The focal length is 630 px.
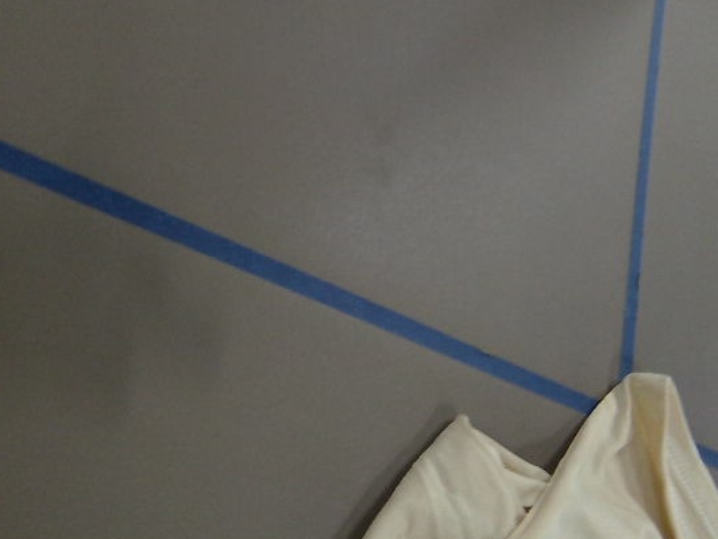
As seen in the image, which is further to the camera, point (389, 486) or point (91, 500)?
point (389, 486)

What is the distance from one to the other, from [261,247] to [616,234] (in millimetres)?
218

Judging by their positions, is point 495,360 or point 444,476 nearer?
point 444,476

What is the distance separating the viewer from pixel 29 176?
0.222 m

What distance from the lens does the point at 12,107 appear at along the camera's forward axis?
22.4 cm

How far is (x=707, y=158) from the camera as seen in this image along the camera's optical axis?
431 millimetres

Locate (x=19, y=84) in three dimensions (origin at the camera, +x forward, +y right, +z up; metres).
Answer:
(0.227, -0.124, 0.068)

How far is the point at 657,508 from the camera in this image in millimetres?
332

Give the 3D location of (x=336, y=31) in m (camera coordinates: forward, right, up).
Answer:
(0.300, -0.011, 0.114)

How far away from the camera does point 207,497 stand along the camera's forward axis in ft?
0.755

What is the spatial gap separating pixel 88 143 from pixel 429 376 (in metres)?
0.173

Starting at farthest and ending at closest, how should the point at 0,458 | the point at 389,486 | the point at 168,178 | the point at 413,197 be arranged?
the point at 413,197 → the point at 389,486 → the point at 168,178 → the point at 0,458

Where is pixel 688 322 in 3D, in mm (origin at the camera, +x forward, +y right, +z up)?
(380, 198, -32)

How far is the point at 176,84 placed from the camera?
0.256m

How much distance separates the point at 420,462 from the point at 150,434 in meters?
0.113

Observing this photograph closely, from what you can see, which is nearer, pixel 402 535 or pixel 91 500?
pixel 91 500

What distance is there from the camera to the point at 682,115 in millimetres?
427

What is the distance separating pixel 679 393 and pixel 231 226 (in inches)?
10.71

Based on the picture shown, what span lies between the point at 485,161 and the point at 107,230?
0.625 ft

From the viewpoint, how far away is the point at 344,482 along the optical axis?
257 millimetres

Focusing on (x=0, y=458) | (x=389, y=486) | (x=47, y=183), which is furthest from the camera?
(x=389, y=486)

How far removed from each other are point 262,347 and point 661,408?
22.1cm

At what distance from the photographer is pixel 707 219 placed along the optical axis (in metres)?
0.414
